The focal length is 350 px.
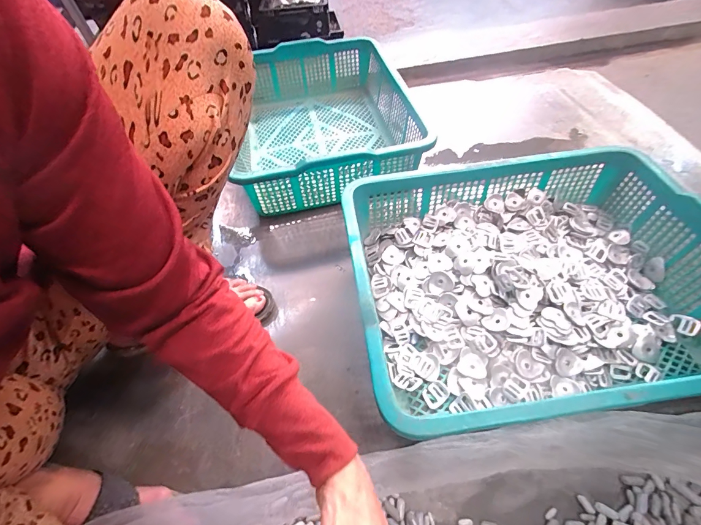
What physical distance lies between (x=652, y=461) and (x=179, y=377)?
0.555 meters

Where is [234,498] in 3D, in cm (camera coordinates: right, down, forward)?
(-12.6, 25.7, 37.9)

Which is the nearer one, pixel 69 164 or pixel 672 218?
pixel 69 164

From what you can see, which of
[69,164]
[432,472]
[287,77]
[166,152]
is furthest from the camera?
[287,77]

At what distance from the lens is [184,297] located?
28.1cm

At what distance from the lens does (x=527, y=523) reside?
14.57 inches

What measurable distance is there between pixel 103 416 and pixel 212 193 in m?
0.347

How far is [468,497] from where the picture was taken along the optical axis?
39.0 centimetres

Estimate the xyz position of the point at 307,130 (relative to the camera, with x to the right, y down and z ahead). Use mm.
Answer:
(-103, -317, 831)

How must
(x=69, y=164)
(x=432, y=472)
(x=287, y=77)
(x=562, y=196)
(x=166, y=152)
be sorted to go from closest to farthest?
(x=69, y=164)
(x=166, y=152)
(x=432, y=472)
(x=562, y=196)
(x=287, y=77)

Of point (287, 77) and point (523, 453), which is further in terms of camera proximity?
point (287, 77)

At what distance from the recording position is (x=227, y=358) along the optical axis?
29.1cm

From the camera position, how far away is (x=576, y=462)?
0.327m

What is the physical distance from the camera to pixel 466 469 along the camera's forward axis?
0.331m

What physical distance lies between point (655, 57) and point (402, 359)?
163.0 cm

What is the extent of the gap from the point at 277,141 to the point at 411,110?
0.327m

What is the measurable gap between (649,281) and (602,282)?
0.085 m

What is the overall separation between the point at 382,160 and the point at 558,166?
0.284 m

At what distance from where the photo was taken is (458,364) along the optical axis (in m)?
0.462

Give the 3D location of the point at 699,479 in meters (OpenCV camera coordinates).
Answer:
(0.325, 0.203, 0.325)

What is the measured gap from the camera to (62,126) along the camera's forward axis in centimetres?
15.9

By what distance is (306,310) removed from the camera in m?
0.548

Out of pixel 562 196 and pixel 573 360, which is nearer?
pixel 573 360
